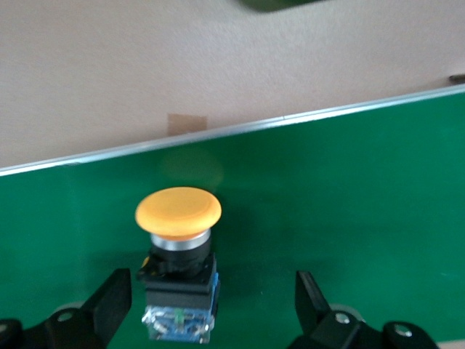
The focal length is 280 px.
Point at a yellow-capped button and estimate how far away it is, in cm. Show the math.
Location: (179, 212)
Edge pixels: (135, 213), (220, 213)
Size in pixels = 220 - 135 = 85 px
Physical size ≈ 4.1 cm
Depth = focal length · physical size / size in pixels = 280 · 4.1 / 85 = 13.5 cm
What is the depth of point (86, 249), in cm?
15.8
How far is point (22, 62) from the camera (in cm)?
19.8
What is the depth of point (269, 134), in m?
0.138
